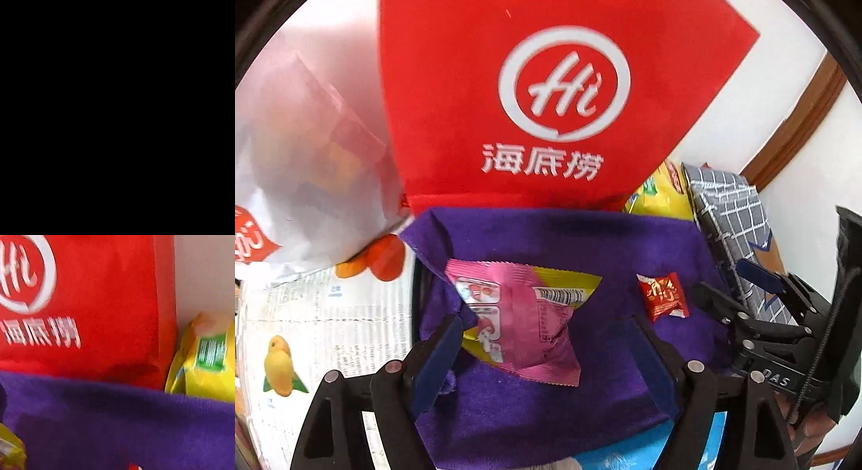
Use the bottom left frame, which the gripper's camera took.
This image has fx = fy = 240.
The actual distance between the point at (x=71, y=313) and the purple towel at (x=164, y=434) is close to 128 millimetres.
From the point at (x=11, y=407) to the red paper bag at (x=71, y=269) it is 179 millimetres.
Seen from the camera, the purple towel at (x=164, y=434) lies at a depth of 196 millimetres.
